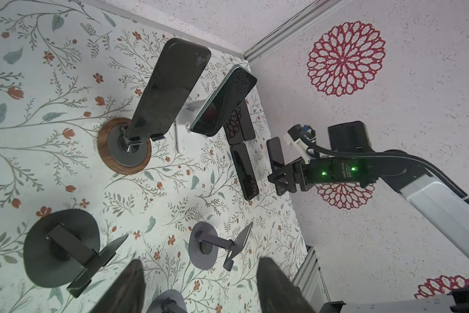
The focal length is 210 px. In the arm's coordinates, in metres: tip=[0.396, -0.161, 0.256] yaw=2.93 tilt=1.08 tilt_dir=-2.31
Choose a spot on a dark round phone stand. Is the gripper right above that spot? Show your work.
Dark round phone stand: at (63, 259)
Where the gripper would land: (72, 256)
Gap right in the image ≈ 0.002 m
Gap up in the image ≈ -0.004 m
Image right, in the arm's axes = (cos(yaw), sin(yaw)) = (cos(2.93), sin(2.93)) = (-0.978, 0.210)
Image up, in the arm's axes = (-sin(yaw), cos(yaw)) = (-0.210, -0.978)
Move = gap right × image right + gap up × image up = 0.002 × (-0.978, 0.210) + (-0.004) × (-0.210, -0.978) = (-0.001, 0.004) m
New position = tip + move = (0.396, -0.161) + (-0.001, 0.004) = (0.395, -0.157) m
Distance to move = √((-0.001)² + 0.004²) = 0.004 m
Lined up (within 0.02 m)? 0.004 < 0.02, so yes
